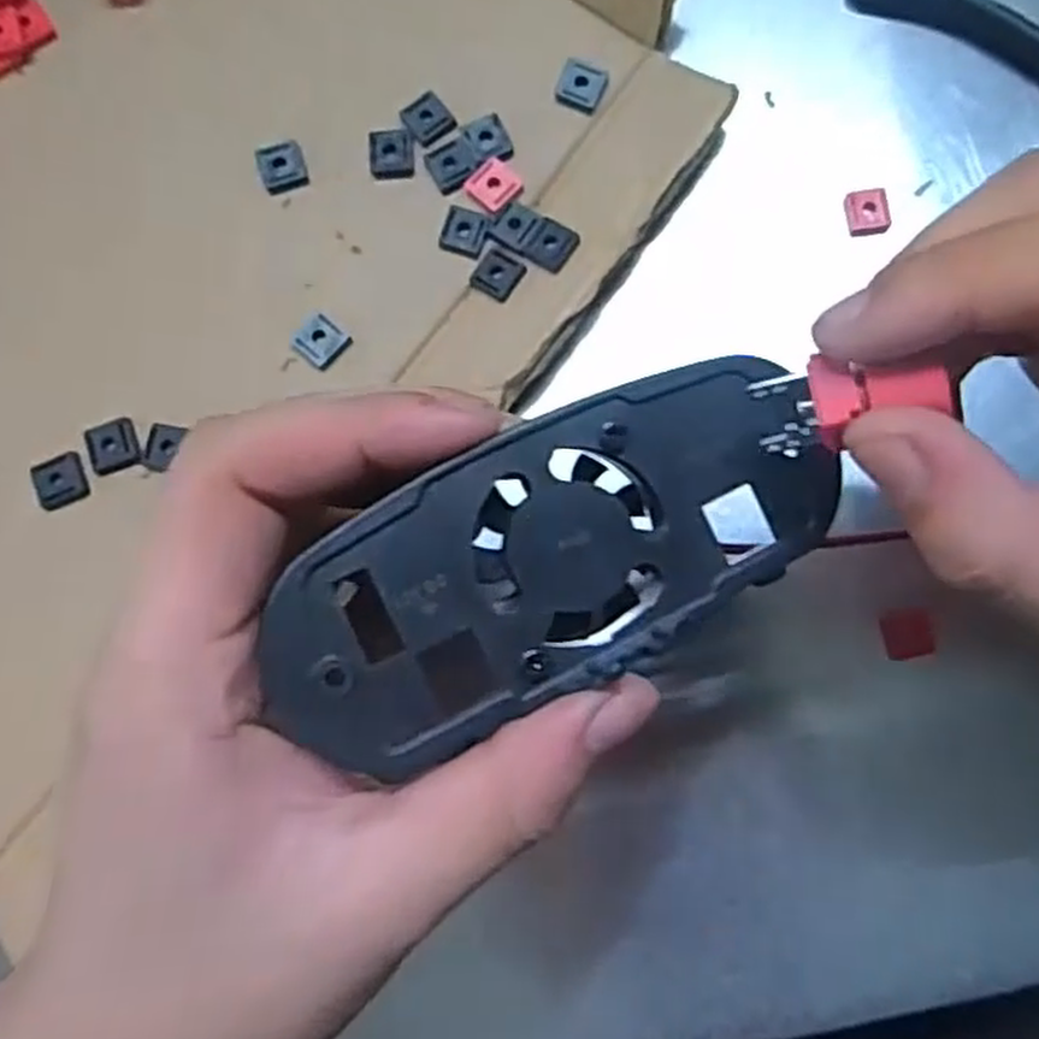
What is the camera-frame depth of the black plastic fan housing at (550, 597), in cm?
17.4
